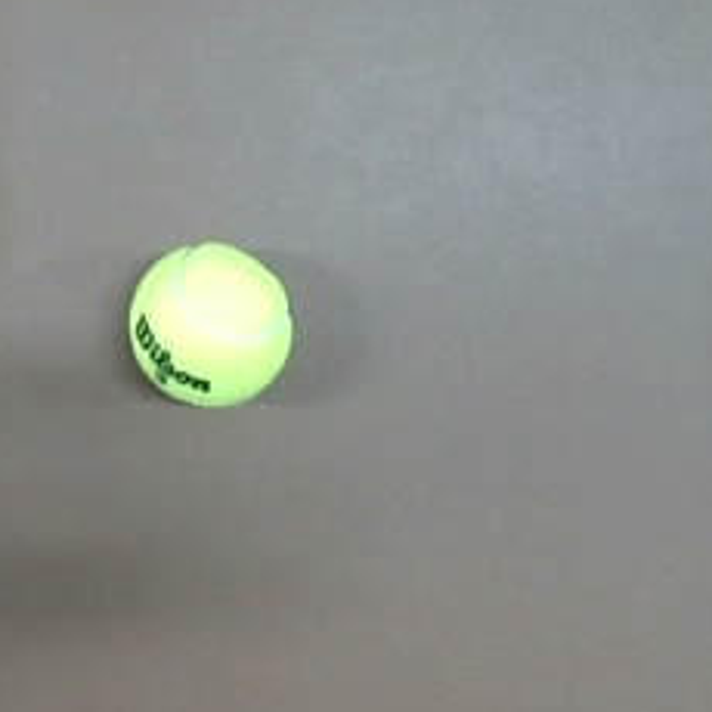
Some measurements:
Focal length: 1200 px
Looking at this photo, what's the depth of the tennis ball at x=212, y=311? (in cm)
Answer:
47.4 cm
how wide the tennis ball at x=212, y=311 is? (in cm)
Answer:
6.6 cm
